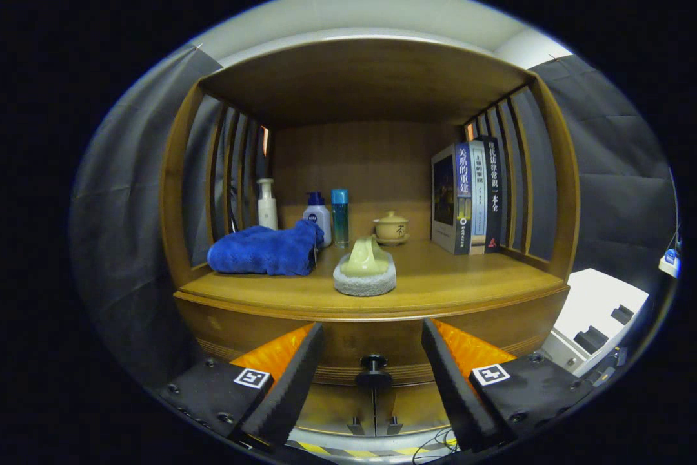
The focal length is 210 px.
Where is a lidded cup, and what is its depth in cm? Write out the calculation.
Pixel: (392, 228)
Edge pixels: (373, 228), (408, 228)
Size in the image = 408 - 373 = 35 px
True size ≈ 7.7 cm
Distance = focal length · true size / size in the image = 210 · 7.7 / 35 = 46.2 cm
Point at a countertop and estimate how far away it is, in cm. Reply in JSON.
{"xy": [464, 284], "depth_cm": 24.3}
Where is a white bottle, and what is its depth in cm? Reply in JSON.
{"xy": [267, 203], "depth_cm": 43.4}
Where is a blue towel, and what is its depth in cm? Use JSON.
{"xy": [265, 250], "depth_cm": 25.8}
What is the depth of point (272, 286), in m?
0.24
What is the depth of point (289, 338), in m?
0.12
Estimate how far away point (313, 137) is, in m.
0.49
